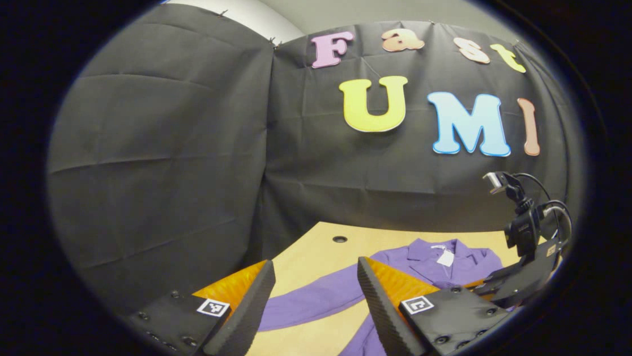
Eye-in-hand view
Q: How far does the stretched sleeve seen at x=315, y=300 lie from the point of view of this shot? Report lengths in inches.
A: 13.2 in.
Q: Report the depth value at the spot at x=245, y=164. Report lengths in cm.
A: 104.5 cm.
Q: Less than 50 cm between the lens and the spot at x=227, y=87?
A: No.
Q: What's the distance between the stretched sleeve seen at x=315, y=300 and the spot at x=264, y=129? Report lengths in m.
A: 1.153 m.
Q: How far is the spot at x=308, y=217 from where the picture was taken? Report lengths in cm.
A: 102.8 cm.
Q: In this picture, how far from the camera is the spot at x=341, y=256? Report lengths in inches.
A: 21.3 in.
